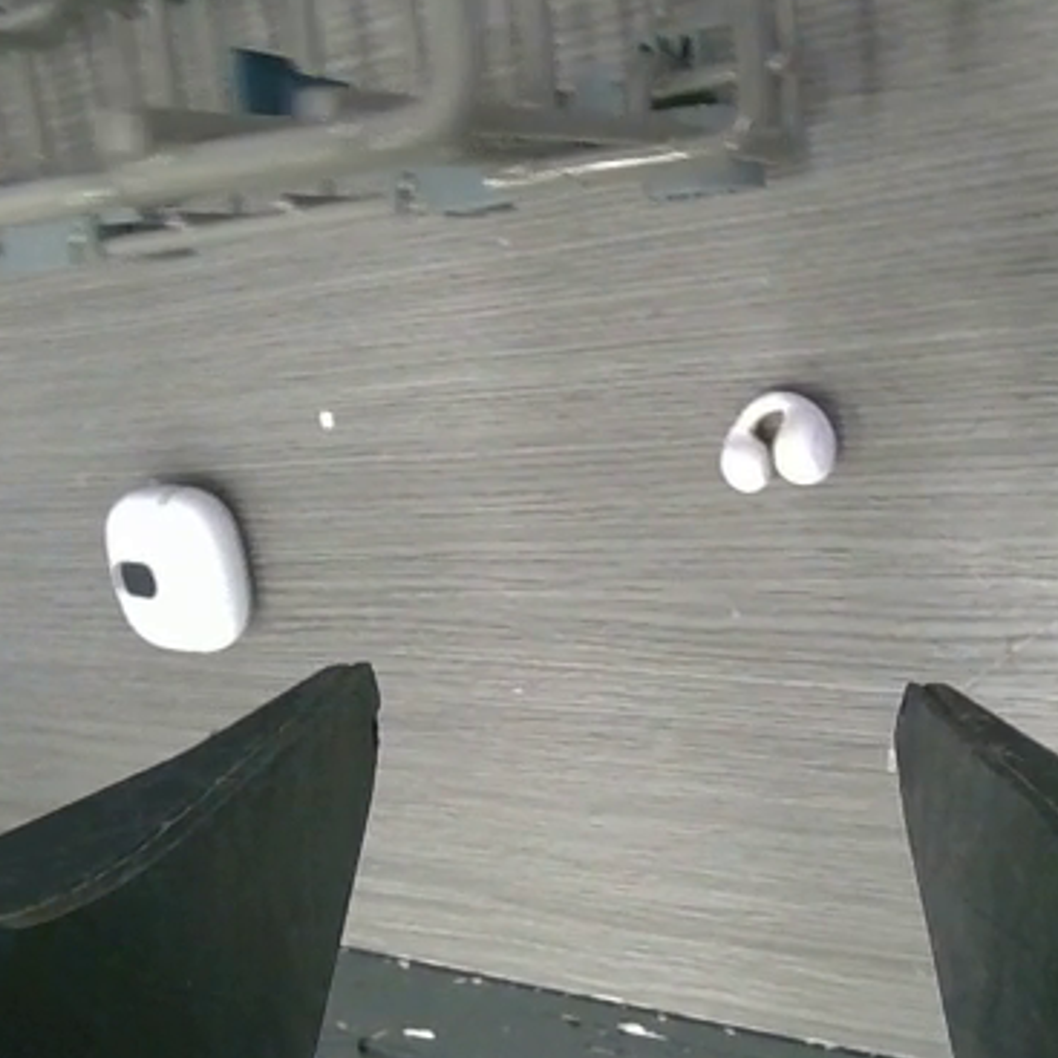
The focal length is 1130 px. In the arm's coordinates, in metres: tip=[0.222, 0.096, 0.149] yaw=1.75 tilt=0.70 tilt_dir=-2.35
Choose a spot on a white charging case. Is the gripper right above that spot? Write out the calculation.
White charging case: pixel (171, 534)
Spot straight below the gripper: (892, 492)
Error right in the image ≈ -0.212 m
Error up in the image ≈ -0.032 m
Image right, in the arm's axes = (cos(yaw), sin(yaw)) = (cos(1.75), sin(1.75)) = (-0.178, 0.984)
Image up, in the arm's axes = (-sin(yaw), cos(yaw)) = (-0.984, -0.178)
Move = error right × image right + error up × image up = -0.212 × (-0.178, 0.984) + (-0.032) × (-0.984, -0.178) = (0.069, -0.203) m
New position = tip + move = (0.222, 0.096) + (0.069, -0.203) = (0.291, -0.107) m
Length of the move = √(0.069² + (-0.203)²) = 0.214 m
Lined up (within 0.02 m)? 0.214 ≥ 0.02, so no
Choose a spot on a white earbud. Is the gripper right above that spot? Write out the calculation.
White earbud: pixel (779, 433)
Spot straight below the gripper: (892, 492)
Error right in the image ≈ -0.026 m
Error up in the image ≈ 0.012 m
Image right, in the arm's axes = (cos(yaw), sin(yaw)) = (cos(1.75), sin(1.75)) = (-0.178, 0.984)
Image up, in the arm's axes = (-sin(yaw), cos(yaw)) = (-0.984, -0.178)
Move = error right × image right + error up × image up = -0.026 × (-0.178, 0.984) + 0.012 × (-0.984, -0.178) = (-0.007, -0.028) m
New position = tip + move = (0.222, 0.096) + (-0.007, -0.028) = (0.215, 0.068) m
Length of the move = √((-0.007)² + (-0.028)²) = 0.029 m
Lined up (within 0.02 m)? 0.029 ≥ 0.02, so no
